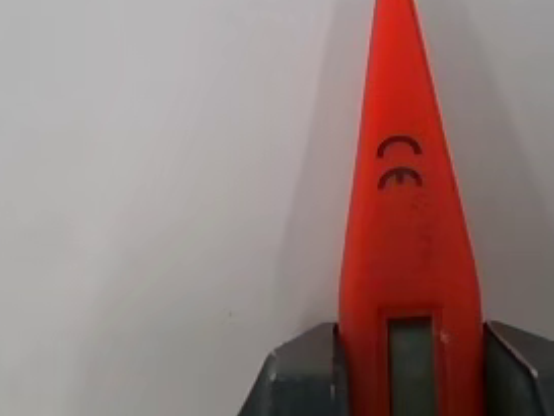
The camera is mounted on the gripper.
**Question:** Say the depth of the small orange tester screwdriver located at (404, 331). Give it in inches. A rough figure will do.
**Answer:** 3 inches, roughly.

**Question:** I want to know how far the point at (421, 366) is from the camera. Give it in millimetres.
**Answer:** 84 millimetres or so.

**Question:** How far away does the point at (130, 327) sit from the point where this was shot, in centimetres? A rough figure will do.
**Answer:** I'd say 10 centimetres.

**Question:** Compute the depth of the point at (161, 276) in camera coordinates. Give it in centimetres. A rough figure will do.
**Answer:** About 11 centimetres from the camera.

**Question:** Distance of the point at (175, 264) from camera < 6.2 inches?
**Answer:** yes

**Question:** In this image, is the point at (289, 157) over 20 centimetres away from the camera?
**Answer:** no

